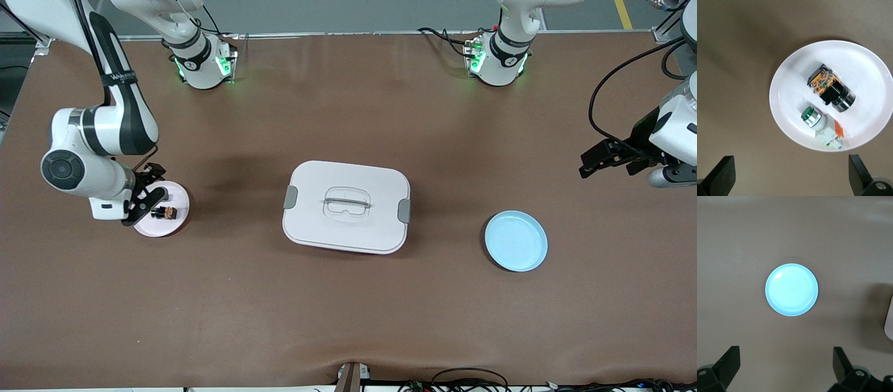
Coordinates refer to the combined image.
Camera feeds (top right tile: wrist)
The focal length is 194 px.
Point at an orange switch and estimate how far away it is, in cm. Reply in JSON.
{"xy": [829, 89], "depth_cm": 25.8}
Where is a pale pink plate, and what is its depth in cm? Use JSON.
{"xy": [868, 79], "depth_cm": 27.8}
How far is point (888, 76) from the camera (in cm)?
26.7
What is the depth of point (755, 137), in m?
0.34
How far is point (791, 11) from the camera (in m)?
0.25
